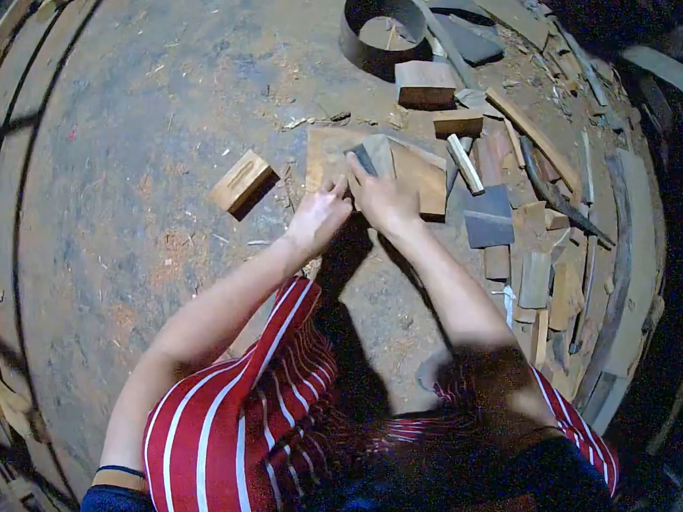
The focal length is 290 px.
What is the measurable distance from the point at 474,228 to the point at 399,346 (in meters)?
0.280

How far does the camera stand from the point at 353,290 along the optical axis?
1.784 feet

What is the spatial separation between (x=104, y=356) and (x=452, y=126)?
957 mm

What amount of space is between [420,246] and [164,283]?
49.6cm

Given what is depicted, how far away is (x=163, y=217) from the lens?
50.8cm

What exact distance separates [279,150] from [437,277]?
0.378 m

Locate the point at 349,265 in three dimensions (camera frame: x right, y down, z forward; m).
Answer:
(0.016, 0.018, 0.542)

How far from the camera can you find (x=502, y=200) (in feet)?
1.664

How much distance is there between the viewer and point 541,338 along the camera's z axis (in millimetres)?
543

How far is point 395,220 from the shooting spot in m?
0.363

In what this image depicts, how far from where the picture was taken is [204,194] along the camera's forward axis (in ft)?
1.689

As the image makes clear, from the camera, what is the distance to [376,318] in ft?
1.793

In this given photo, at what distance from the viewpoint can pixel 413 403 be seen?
55.0cm

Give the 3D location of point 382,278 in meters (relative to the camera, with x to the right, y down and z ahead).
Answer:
(0.079, 0.043, 0.550)

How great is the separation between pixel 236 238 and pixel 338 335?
265 millimetres

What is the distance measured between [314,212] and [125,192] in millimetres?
461

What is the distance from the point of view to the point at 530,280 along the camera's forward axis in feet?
1.822

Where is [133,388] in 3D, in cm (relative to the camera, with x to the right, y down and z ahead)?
(-18.8, 12.0, 19.2)
